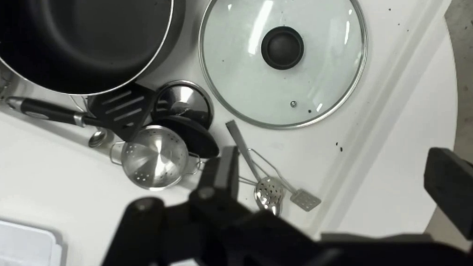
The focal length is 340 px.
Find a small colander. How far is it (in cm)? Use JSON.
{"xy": [154, 157], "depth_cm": 50.3}
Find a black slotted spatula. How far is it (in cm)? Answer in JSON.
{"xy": [123, 107], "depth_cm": 50.4}
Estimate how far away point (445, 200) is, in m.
0.144
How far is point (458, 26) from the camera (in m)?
1.202
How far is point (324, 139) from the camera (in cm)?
53.5
